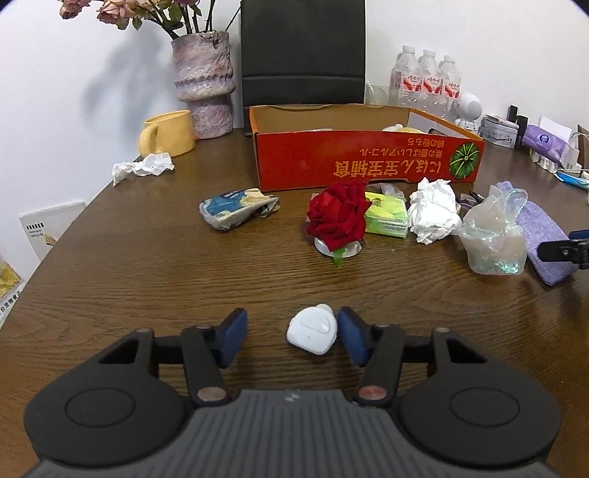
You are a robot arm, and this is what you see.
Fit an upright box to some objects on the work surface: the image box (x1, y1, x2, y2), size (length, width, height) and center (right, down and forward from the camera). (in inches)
- small white plastic object: [286, 304, 337, 355]; [1.0, 1.0, 0.7]; [0.4, 2.1, 6.0] in

